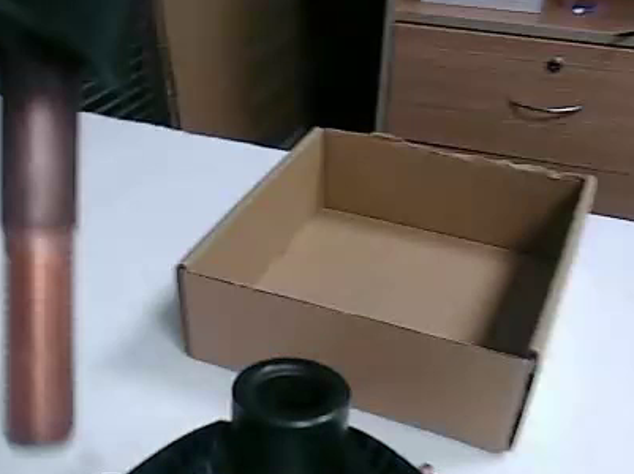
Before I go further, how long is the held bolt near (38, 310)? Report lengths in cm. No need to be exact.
5 centimeters
